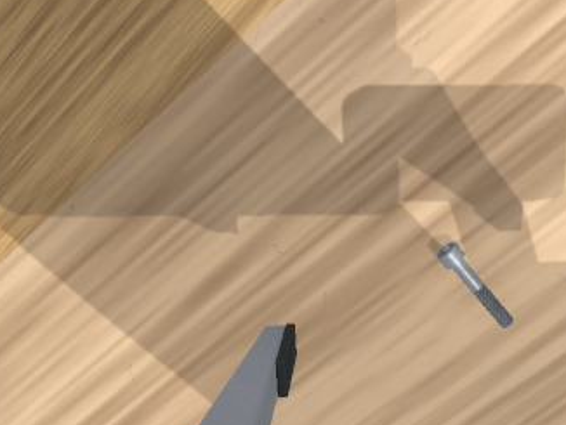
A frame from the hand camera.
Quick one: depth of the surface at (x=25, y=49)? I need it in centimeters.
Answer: 14.4
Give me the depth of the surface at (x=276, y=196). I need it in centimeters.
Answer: 14.4
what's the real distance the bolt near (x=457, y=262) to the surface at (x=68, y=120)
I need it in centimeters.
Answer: 10.6
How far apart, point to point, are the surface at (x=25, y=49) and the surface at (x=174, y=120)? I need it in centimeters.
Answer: 4.0
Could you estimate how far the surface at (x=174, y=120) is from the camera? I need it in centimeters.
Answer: 14.3
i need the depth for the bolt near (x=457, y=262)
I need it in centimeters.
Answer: 13.5
